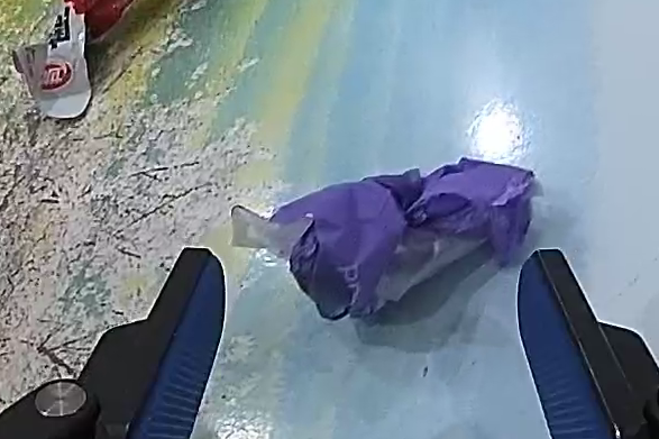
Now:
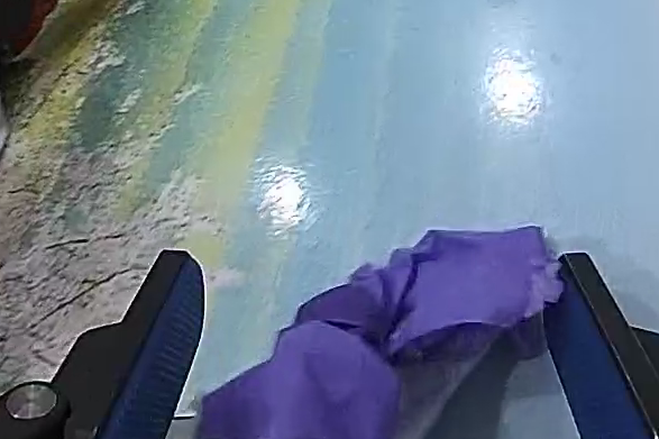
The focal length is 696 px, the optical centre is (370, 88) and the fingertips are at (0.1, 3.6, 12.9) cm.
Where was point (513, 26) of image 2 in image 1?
[490, 28]
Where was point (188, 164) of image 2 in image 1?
[248, 114]
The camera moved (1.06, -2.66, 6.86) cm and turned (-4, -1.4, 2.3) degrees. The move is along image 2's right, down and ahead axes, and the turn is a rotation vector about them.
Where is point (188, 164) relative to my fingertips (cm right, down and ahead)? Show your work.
Match in image 1: (248, 114)
Lens distortion: small
With the camera's turn undone = (248, 114) rotated by (4, 1.4, -2.3) degrees = (266, 70)
Shift in y = 70 - 164 = -94 px
Pixels from centre = 70 - 88 = -18 px
Depth = (focal length * move down - pixels from centre * move ahead) / shift = (696 * (-2.66) - (-18) * 6.86) / (-94) = (-1851.36 - (-123.48)) / (-94) = -1727.88 / (-94) = 18.4 cm
Right of the camera ≈ -5.0 cm
Down from the camera ≈ 2.1 cm
Offset = (right, down, depth) - fingertips = (-5.0, 2.1, 18.4) - (0.1, 3.6, 12.9) = (-5.1, -1.5, 5.5) cm
Between the fingers? no
